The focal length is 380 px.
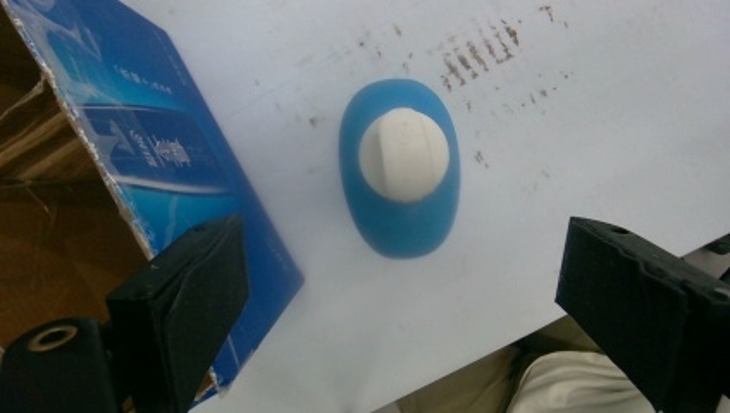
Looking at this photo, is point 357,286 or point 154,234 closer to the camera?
point 154,234

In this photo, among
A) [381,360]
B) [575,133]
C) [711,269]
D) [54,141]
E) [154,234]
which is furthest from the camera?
[711,269]

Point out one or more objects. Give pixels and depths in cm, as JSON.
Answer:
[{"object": "white cap", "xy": [405, 155], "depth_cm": 12.8}]

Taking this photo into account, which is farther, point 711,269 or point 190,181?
point 711,269

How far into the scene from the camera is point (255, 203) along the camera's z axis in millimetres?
314

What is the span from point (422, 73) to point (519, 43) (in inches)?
3.27

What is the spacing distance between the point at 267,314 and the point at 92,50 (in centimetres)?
17.7

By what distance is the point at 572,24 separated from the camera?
30.6 centimetres

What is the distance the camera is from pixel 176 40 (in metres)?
0.315

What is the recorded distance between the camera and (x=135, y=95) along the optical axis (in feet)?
0.694

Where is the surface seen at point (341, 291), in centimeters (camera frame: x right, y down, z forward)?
(-2.1, 7.6, 33.4)

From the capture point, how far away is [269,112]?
32.0 cm

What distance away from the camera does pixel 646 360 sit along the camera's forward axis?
71 millimetres

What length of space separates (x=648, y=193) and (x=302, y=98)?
0.309 m

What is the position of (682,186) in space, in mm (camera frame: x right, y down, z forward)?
(273, -17, 319)

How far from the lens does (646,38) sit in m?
0.306

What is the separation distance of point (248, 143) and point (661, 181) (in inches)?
14.06

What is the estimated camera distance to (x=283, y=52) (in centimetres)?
31.4
